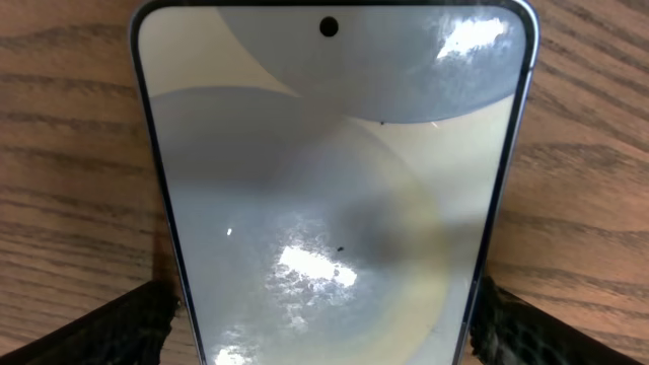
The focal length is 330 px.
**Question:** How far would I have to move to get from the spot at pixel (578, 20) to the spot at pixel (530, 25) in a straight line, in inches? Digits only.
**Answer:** 0.5

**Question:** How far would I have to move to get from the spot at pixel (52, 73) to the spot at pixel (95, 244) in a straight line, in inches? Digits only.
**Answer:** 1.8

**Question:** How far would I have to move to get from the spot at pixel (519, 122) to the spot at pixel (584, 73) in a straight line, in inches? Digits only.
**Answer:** 0.6

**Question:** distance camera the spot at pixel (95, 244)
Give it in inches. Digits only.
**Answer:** 3.5

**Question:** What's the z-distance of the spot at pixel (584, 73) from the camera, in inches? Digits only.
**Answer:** 2.7

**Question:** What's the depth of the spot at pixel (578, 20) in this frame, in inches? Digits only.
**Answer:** 2.6

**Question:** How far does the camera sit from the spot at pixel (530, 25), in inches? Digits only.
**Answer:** 2.4

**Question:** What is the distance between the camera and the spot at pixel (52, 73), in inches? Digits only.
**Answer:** 2.8

